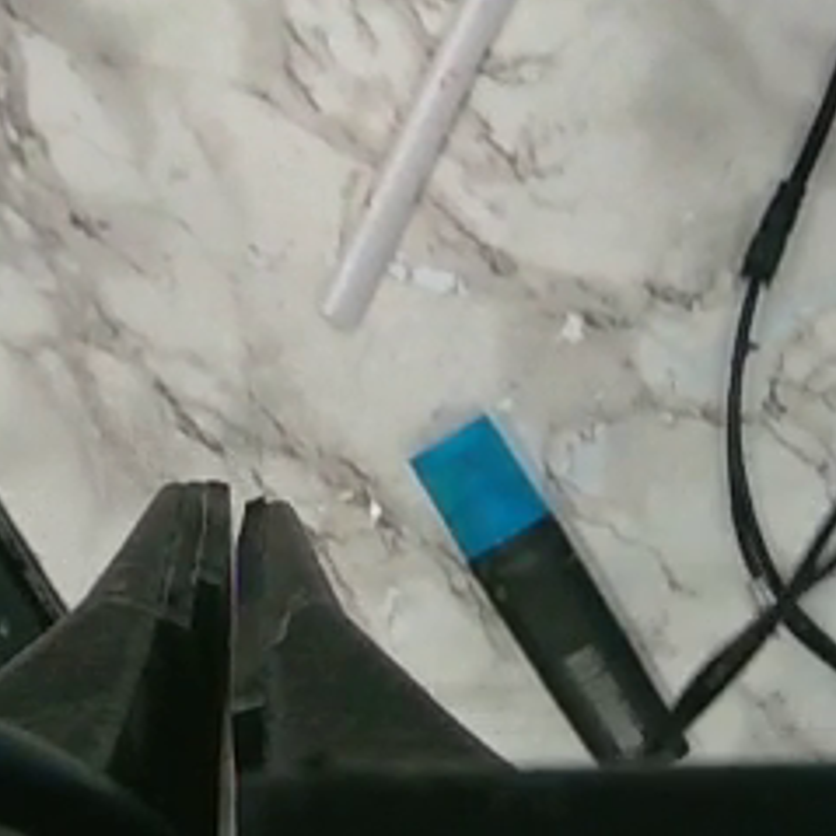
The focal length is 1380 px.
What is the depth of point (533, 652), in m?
0.371
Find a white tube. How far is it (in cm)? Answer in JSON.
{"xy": [480, 15], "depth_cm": 38.5}
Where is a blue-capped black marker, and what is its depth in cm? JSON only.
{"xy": [512, 540], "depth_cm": 36.9}
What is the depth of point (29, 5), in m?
0.441
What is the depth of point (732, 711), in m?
0.365
